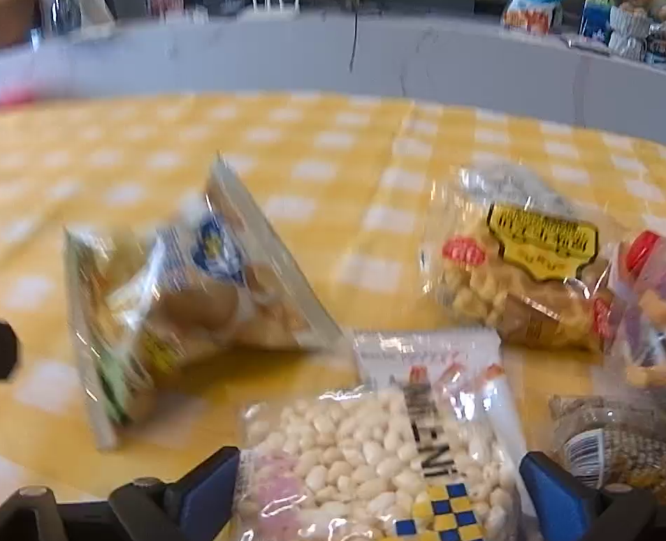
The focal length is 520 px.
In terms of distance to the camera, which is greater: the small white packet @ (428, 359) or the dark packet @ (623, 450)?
the small white packet
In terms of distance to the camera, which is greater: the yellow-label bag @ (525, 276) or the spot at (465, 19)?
the spot at (465, 19)
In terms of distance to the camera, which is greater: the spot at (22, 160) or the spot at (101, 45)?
the spot at (101, 45)
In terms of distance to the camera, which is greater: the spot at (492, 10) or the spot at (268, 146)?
the spot at (492, 10)
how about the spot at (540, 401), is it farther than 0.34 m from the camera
no
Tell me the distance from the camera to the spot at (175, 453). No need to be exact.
0.18 m
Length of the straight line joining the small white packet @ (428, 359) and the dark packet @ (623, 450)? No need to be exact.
0.09 m
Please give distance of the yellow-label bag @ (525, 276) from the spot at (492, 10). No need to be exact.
1.68 m
